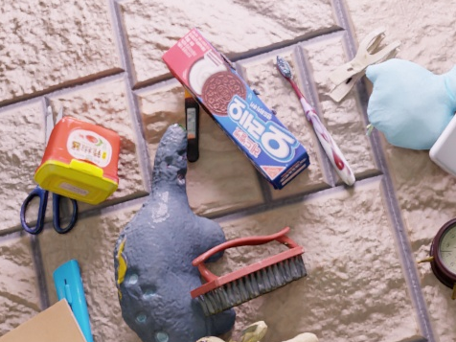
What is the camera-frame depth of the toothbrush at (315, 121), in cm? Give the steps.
Opposite edges: (278, 56), (352, 186)
Actual span across the view ~ 17.9 cm
Span in pixels = sqrt((352 - 278)**2 + (186 - 56)**2) = 150 px
Focal length ~ 880 px
Distance = focal length * actual span / span in pixels = 880 * 17.9 / 150 = 105.0 cm
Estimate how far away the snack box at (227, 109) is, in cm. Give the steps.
Opposite edges: (177, 41), (296, 175)
Actual span across the view ~ 21.2 cm
Span in pixels = sqrt((296 - 177)**2 + (175 - 41)**2) = 179 px
Distance = focal length * actual span / span in pixels = 880 * 21.2 / 179 = 104.2 cm
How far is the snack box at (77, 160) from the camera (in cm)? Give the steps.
Opposite edges: (42, 156), (118, 181)
Actual span across the view ~ 9.6 cm
Span in pixels = sqrt((118 - 42)**2 + (181 - 156)**2) = 80 px
Distance = focal length * actual span / span in pixels = 880 * 9.6 / 80 = 105.6 cm
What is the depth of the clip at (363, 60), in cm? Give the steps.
Opposite edges: (331, 99), (398, 41)
Actual span across the view ~ 10.5 cm
Span in pixels = sqrt((398 - 331)**2 + (99 - 41)**2) = 89 px
Distance = focal length * actual span / span in pixels = 880 * 10.5 / 89 = 103.8 cm
